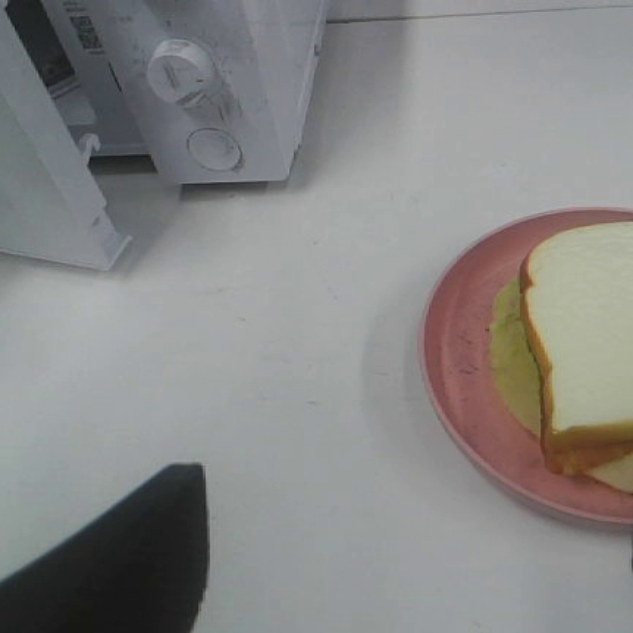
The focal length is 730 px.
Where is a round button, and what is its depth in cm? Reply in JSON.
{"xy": [213, 147], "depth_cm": 50.1}
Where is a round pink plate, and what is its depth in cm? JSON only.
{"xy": [478, 422], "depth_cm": 38.7}
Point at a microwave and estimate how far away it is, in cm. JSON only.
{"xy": [197, 84], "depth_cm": 44.4}
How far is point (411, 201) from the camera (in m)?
0.521
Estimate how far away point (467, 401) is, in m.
0.395
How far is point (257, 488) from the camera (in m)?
0.382
